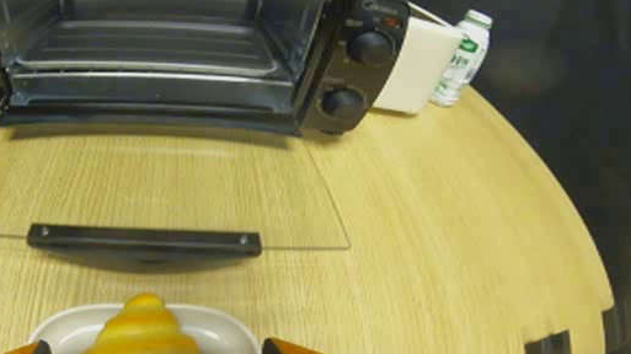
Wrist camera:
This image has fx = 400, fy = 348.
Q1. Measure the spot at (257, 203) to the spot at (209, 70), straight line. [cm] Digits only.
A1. 14.4

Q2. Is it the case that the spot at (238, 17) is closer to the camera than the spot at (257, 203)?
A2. no

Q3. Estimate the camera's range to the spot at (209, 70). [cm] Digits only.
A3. 34.5

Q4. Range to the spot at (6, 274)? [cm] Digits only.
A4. 19.8

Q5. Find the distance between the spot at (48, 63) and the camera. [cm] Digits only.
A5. 28.9

